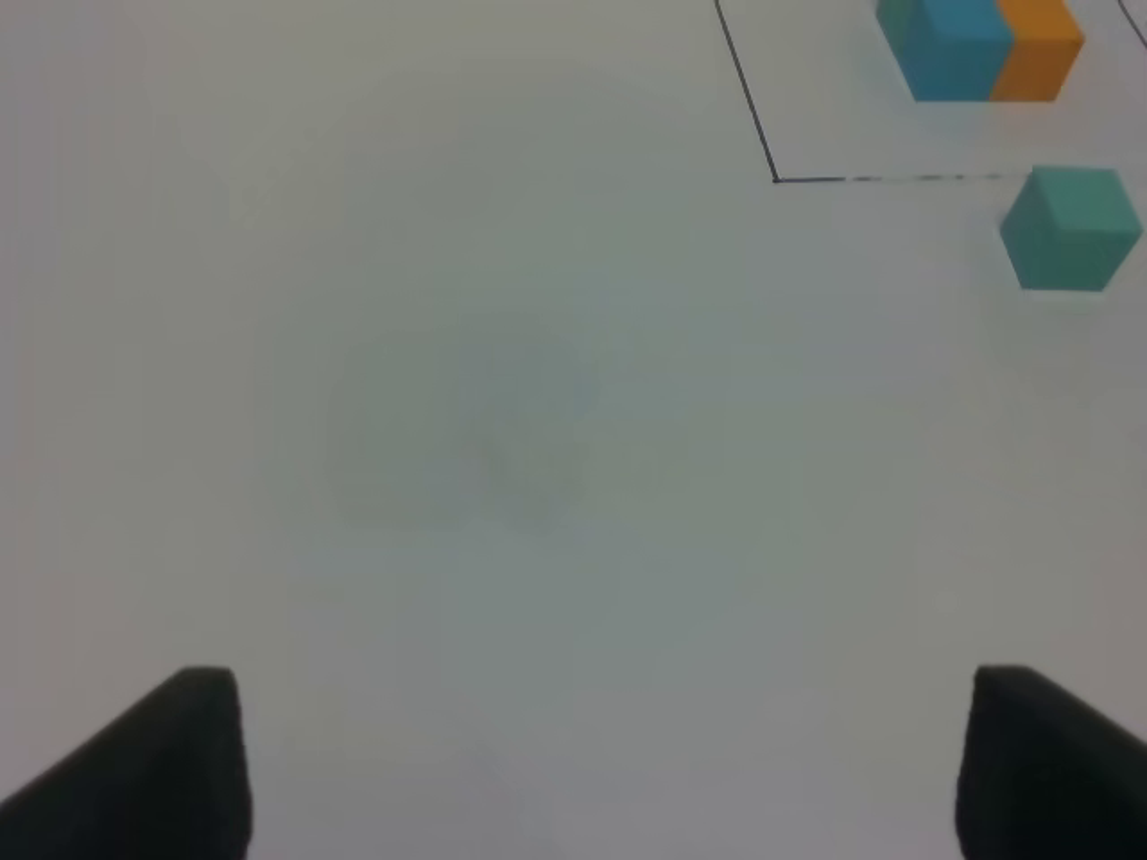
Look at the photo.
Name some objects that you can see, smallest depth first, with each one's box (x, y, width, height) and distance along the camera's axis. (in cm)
green cube: [1002, 167, 141, 125]; 45.9 cm
orange cube: [991, 0, 93, 102]; 54.4 cm
blue cube: [878, 0, 136, 102]; 54.5 cm

